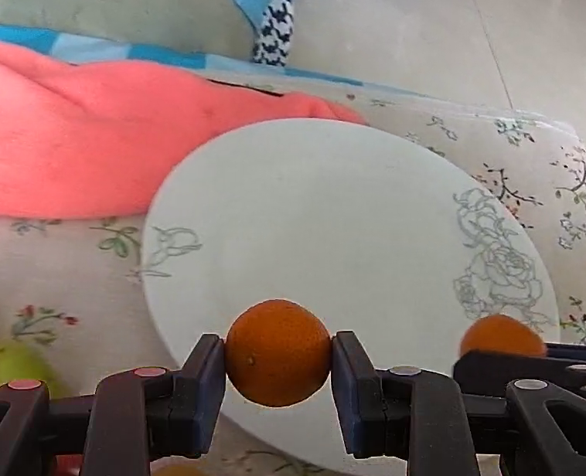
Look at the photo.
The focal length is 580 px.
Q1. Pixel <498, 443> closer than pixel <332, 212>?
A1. yes

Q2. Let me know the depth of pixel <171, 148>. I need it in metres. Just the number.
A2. 0.287

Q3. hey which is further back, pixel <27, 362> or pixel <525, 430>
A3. pixel <27, 362>

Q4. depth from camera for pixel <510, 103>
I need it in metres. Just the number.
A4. 1.098

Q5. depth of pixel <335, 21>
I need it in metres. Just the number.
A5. 1.169

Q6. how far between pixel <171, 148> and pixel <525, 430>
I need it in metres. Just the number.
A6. 0.239

